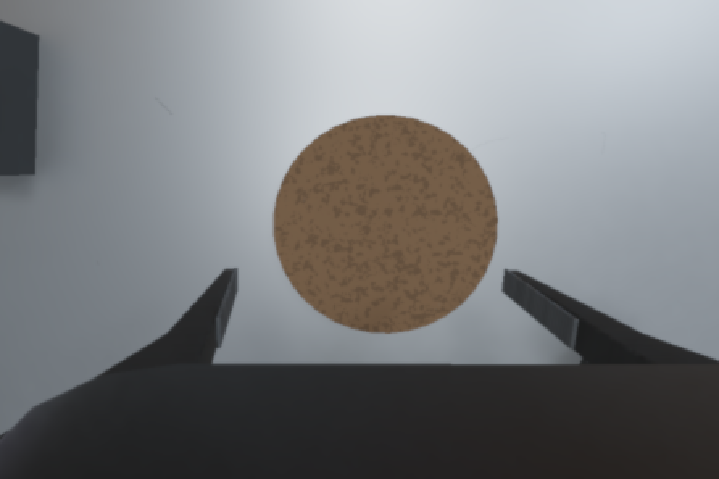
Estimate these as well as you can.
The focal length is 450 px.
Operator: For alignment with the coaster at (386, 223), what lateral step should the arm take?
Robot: 17 mm to the right.
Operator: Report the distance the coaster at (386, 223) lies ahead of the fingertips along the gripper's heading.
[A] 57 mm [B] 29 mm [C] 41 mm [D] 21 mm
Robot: [A]
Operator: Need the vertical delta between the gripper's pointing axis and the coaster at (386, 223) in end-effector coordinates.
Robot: 5 mm up.
